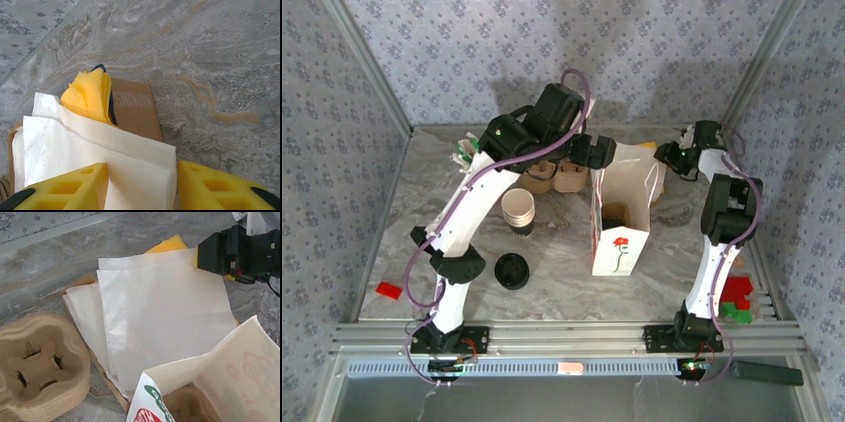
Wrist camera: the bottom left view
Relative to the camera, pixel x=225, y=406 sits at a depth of 37.5 cm.
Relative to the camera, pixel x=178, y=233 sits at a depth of 62.7 cm.
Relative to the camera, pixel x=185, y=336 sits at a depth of 47.2 cm.
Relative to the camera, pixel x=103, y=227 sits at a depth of 61.6 cm.
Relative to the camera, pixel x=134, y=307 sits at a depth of 49.1 cm.
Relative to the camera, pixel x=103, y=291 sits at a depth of 49.7 cm.
